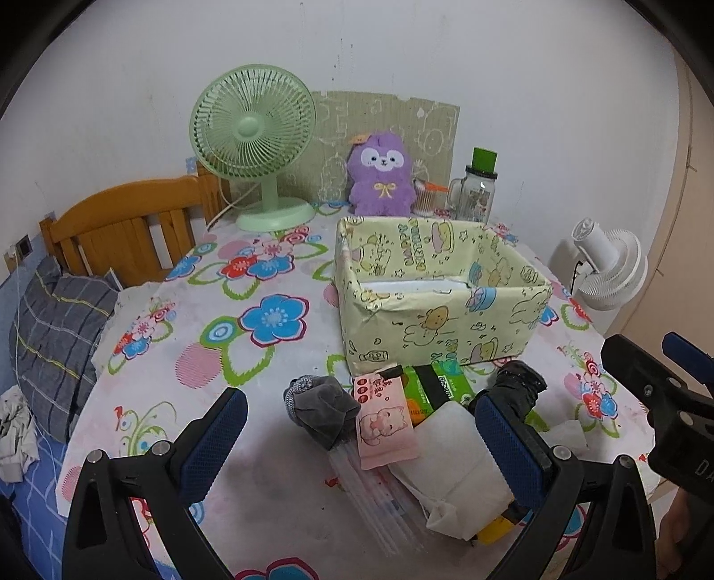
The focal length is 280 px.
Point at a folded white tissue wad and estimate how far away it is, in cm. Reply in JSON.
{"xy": [455, 455], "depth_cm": 15.6}
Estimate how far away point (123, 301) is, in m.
0.483
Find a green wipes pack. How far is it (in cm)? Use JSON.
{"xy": [434, 386], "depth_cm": 22.4}
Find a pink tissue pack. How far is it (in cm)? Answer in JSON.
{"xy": [386, 423], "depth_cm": 18.0}
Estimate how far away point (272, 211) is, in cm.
53.1
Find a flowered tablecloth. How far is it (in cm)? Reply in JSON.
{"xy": [178, 321], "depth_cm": 29.8}
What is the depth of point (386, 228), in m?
0.314
